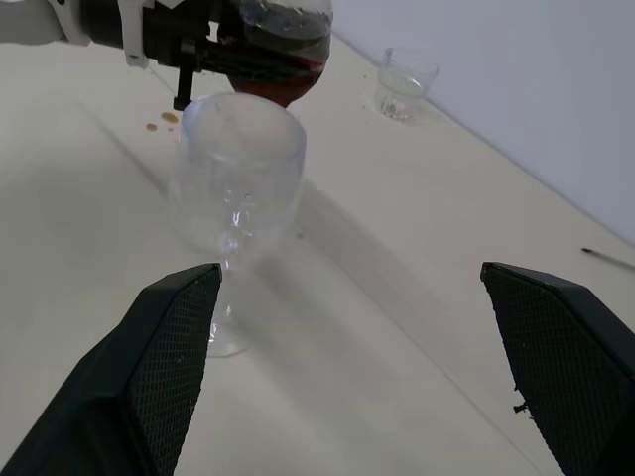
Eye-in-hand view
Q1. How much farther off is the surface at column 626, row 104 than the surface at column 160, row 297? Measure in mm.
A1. 402mm

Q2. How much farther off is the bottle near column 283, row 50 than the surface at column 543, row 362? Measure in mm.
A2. 139mm

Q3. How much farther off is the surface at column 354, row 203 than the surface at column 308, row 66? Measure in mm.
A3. 209mm

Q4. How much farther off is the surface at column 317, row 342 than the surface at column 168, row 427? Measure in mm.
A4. 245mm

